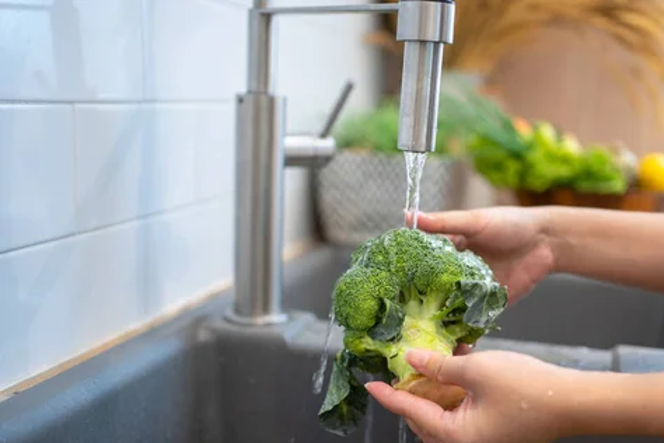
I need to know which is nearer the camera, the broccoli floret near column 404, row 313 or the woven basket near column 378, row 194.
broccoli floret
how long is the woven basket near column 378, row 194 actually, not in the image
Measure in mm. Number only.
183
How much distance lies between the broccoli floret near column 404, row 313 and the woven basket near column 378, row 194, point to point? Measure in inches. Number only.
22.8
